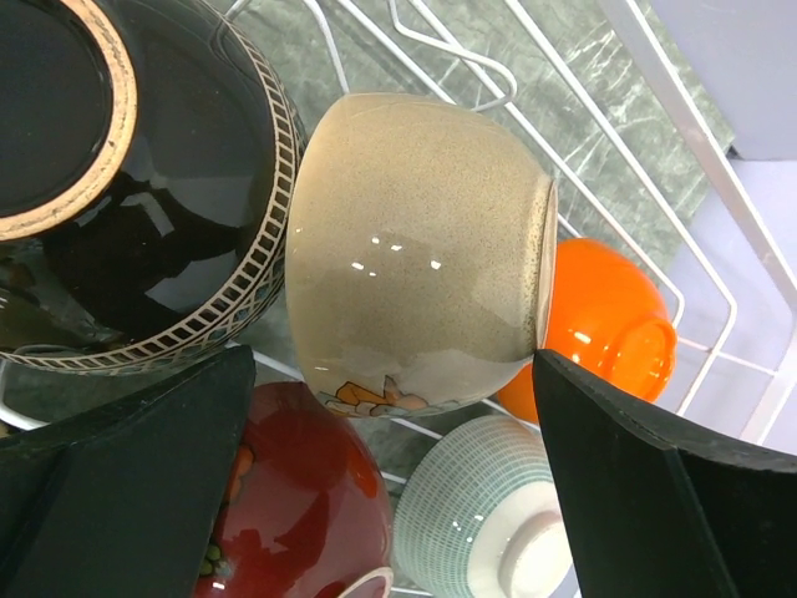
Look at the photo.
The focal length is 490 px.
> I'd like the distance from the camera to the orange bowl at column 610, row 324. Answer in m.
0.245 metres
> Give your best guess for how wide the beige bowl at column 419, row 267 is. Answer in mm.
70 millimetres
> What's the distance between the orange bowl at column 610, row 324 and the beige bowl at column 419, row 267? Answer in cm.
16.1 centimetres
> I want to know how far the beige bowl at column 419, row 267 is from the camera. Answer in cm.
12.0 centimetres
